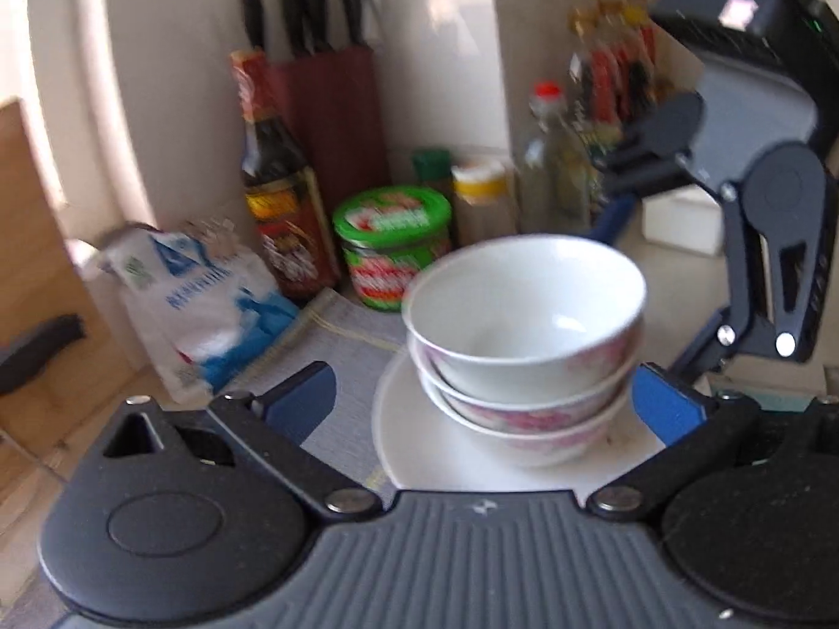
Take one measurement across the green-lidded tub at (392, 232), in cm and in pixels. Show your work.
True size ≈ 8.9 cm
Opposite edges: (346, 262), (448, 228)
Size in pixels = √((448 − 346)² + (262 − 228)²) = 108 px
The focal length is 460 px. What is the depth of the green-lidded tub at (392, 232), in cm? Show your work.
Depth = focal length × true size / size in pixels = 460 × 8.9 / 108 = 37.9 cm
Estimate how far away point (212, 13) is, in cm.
35.0
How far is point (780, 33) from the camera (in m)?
0.12
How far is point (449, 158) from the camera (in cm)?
44.1
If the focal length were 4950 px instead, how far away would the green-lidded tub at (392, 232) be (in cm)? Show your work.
Depth = focal length × true size / size in pixels = 4950 × 8.9 / 108 = 407.9 cm
